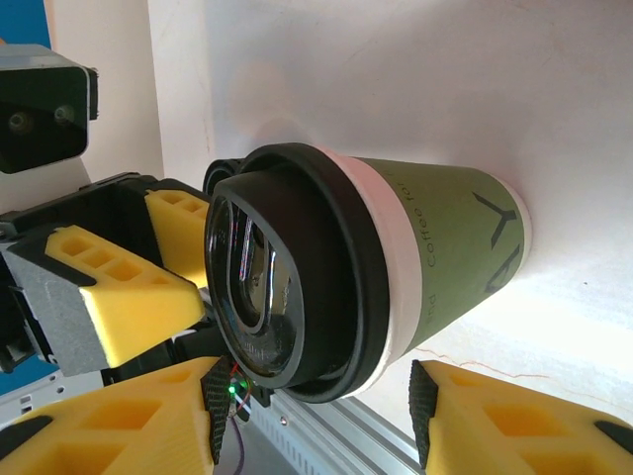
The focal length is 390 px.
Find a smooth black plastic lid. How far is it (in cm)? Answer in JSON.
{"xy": [298, 267], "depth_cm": 9.4}
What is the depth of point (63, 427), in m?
0.061
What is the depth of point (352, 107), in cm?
26.0
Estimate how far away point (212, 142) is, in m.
0.460
